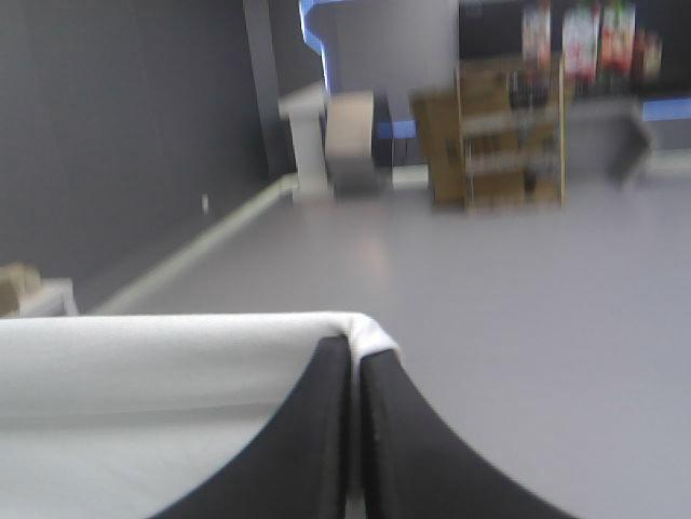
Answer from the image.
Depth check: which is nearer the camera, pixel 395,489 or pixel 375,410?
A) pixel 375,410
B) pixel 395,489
B
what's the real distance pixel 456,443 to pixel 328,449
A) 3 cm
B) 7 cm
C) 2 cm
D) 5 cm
C
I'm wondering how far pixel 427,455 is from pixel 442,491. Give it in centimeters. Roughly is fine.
1 cm
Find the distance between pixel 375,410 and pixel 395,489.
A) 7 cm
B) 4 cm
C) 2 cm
C
